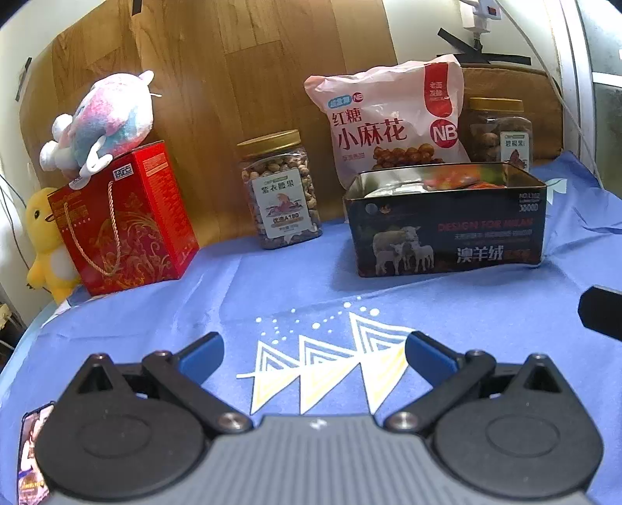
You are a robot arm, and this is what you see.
<question>For the log: distance between the open tin @ (446, 229) and the nut jar @ (281, 190)? (Unit: m)</question>
<answer>0.22 metres</answer>
<question>closer one? the open tin @ (446, 229) / the pink snack bag @ (388, 124)</question>
<answer>the open tin</answer>
<question>From where this photo was taken, how far away is the blue cloth @ (271, 287)? (Unit: m)</question>
<answer>0.31 metres</answer>
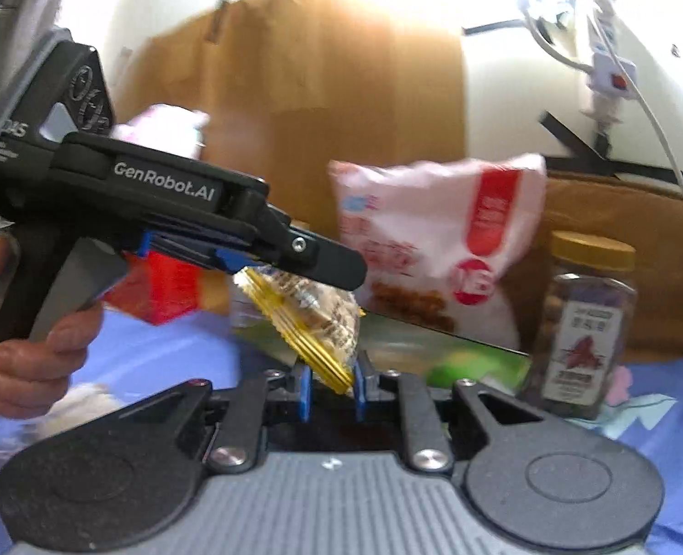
<question>For the log: distance between the red box @ (165, 290) and the nut packet @ (311, 322)? (Unit: m)</question>
<answer>0.41 metres</answer>
<question>closer one? the surface at (74, 152) / the nut packet @ (311, 322)</question>
<answer>the surface at (74, 152)</answer>
<question>From where this photo was taken, how far away is the surface at (611, 322)? (Unit: m)</question>
<answer>0.22 metres</answer>
